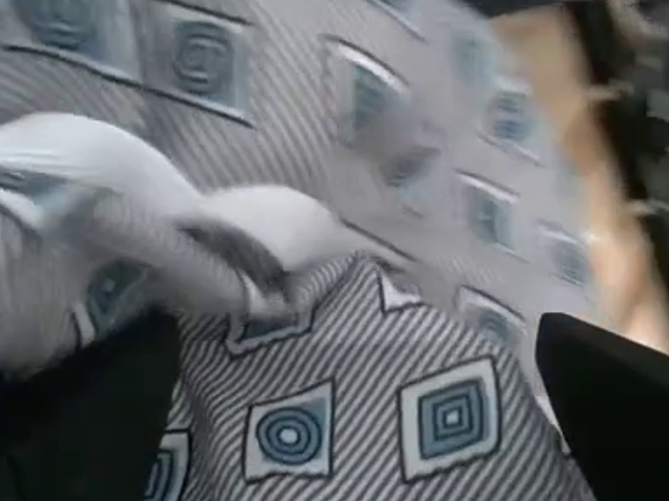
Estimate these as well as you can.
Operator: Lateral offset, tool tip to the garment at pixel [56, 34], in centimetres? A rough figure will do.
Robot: left: 5
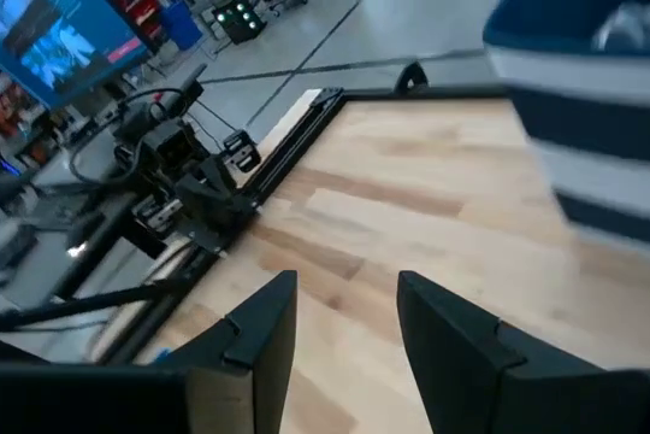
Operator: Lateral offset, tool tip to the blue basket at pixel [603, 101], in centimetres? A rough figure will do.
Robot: right: 17
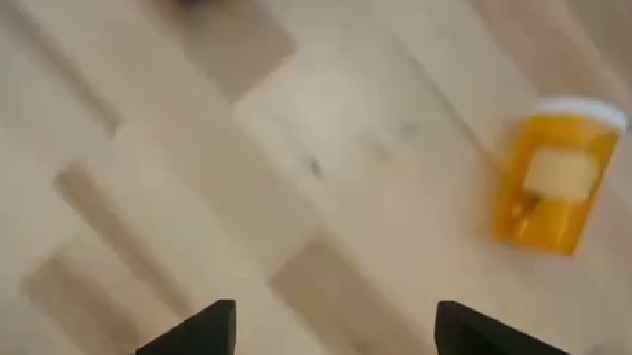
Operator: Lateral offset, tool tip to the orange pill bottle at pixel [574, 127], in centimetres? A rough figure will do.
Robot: right: 11
